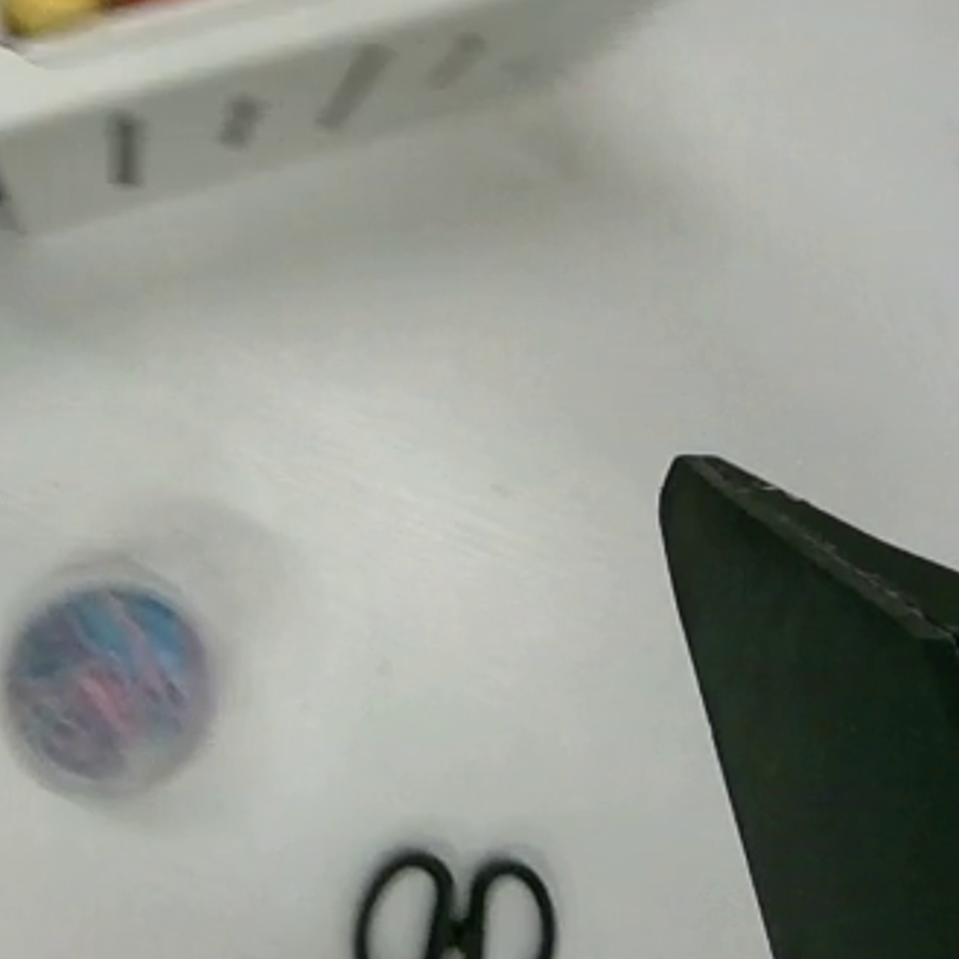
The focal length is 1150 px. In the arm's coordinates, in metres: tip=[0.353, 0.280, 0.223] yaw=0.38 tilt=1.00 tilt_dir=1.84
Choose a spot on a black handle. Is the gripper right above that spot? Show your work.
Black handle: pixel (505, 870)
Spot straight below the gripper: (214, 475)
Gap right in the picture ≈ 0.092 m
Gap up in the picture ≈ -0.124 m
Picture right, in the arm's axes = (cos(yaw), sin(yaw)) = (cos(0.38), sin(0.38)) = (0.929, 0.371)
Picture up, in the arm's axes = (-sin(yaw), cos(yaw)) = (-0.371, 0.929)
Move = gap right × picture right + gap up × picture up = 0.092 × (0.929, 0.371) + (-0.124) × (-0.371, 0.929) = (0.131, -0.081) m
Target = tip + move = (0.353, 0.280) + (0.131, -0.081) = (0.484, 0.199) m
Distance to move = √(0.131² + (-0.081)²) = 0.154 m
Lined up (within 0.02 m)? 0.154 ≥ 0.02, so no
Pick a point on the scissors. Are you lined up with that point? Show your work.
Scissors: pixel (453, 934)
Spot straight below the gripper: (214, 475)
Gap right in the picture ≈ 0.075 m
Gap up in the picture ≈ -0.143 m
Picture right, in the arm's axes = (cos(yaw), sin(yaw)) = (cos(0.38), sin(0.38)) = (0.929, 0.371)
Picture up, in the arm's axes = (-sin(yaw), cos(yaw)) = (-0.371, 0.929)
Move = gap right × picture right + gap up × picture up = 0.075 × (0.929, 0.371) + (-0.143) × (-0.371, 0.929) = (0.123, -0.105) m
Target = tip + move = (0.353, 0.280) + (0.123, -0.105) = (0.476, 0.175) m
Distance to move = √(0.123² + (-0.105)²) = 0.162 m
Lined up (within 0.02 m)? 0.162 ≥ 0.02, so no
